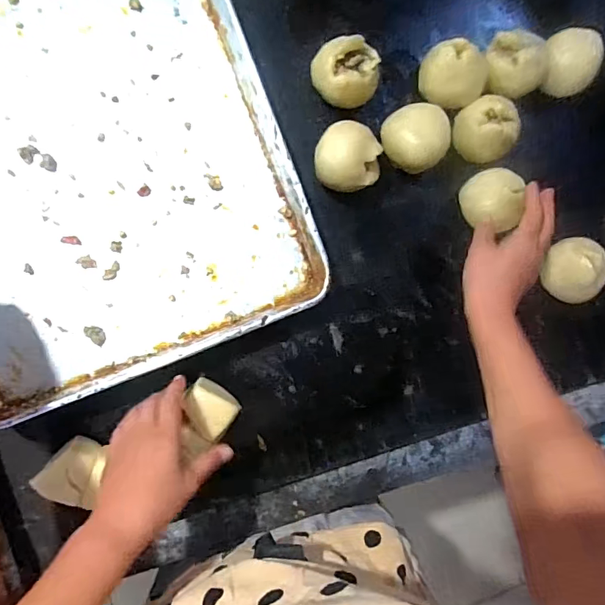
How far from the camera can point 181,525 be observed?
0.549m

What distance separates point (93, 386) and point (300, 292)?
24.5cm

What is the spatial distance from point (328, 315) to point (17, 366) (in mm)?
351

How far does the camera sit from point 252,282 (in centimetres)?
53.5

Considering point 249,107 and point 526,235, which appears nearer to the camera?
point 526,235

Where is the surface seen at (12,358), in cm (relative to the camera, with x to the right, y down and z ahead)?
(-31.6, 6.1, 49.7)

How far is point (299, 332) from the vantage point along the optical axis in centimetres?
54.8

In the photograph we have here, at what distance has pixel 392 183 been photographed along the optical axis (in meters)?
0.562

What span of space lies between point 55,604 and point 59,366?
263mm

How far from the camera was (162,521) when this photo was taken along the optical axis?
14.70 inches

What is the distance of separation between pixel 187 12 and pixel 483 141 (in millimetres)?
372

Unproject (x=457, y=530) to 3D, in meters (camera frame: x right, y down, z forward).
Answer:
(0.415, 0.610, 1.223)

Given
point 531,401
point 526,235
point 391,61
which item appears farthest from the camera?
point 391,61

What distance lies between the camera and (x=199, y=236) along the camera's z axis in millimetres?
529

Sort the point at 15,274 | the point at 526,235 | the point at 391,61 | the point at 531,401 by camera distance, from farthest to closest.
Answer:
the point at 391,61 → the point at 15,274 → the point at 526,235 → the point at 531,401

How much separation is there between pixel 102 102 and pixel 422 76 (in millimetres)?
373

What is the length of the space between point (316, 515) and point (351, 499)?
1.96 inches

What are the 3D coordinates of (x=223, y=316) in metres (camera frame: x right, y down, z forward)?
(-0.091, 0.016, 0.529)

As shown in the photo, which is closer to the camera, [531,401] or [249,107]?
[531,401]

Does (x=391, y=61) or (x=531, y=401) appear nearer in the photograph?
(x=531, y=401)

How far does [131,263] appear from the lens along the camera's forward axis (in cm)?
51.7

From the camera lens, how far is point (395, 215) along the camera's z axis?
564 mm

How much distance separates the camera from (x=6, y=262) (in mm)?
500
